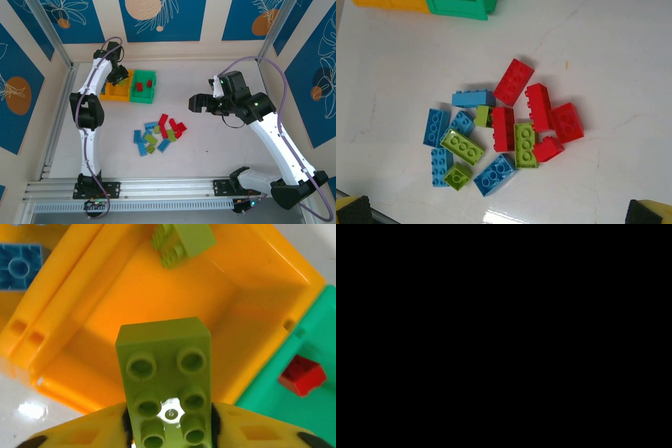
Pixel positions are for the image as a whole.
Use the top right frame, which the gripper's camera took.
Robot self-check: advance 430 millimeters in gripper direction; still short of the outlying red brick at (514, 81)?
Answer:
No.
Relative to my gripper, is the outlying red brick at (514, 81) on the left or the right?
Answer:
Right.
